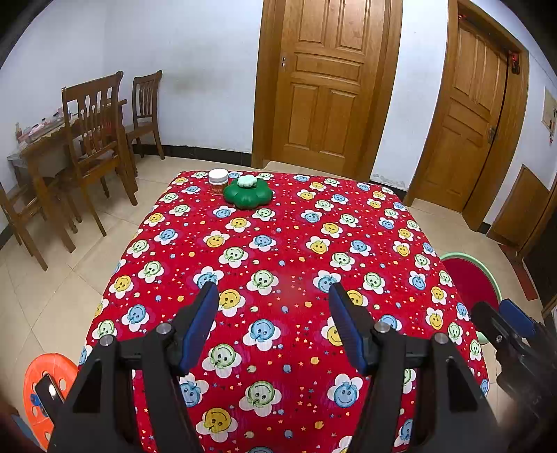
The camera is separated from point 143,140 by 181 centimeters.
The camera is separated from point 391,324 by 23 centimeters.
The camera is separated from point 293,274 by 28 centimeters.
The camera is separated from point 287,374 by 18 centimeters.
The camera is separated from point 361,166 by 154 centimeters.
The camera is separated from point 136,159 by 188 centimeters.
